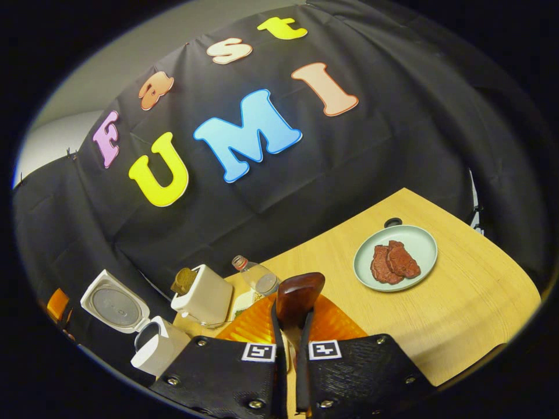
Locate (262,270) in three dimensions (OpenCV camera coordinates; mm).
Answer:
(-38, 153, 396)

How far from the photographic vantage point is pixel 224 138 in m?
0.689

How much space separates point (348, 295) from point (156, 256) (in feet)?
3.148

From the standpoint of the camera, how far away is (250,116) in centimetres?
65.4

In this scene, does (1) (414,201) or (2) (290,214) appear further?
(2) (290,214)

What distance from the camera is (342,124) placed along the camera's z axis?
615 millimetres

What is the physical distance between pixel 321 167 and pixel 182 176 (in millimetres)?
586

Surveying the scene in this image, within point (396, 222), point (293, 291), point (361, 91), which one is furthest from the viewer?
point (361, 91)

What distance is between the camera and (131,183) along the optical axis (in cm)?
74.6

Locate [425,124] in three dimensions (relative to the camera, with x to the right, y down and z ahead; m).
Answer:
(0.590, -0.402, 0.522)

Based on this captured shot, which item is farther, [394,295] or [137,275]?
[137,275]

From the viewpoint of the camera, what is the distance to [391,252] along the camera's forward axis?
367 mm

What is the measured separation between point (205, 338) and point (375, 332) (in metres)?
0.346

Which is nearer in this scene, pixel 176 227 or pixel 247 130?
pixel 247 130

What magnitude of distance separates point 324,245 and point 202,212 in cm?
53.1

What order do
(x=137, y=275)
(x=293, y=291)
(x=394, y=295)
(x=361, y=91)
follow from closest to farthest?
(x=293, y=291) < (x=394, y=295) < (x=361, y=91) < (x=137, y=275)

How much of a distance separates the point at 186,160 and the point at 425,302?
941 mm

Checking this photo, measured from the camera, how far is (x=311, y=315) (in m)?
0.097

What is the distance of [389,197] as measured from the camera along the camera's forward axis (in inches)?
23.47

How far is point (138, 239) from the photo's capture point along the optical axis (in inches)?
31.82

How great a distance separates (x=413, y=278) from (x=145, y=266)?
1196mm

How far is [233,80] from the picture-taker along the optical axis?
1.978 ft

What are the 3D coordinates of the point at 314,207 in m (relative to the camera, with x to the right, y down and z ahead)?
(0.138, -0.009, 0.734)
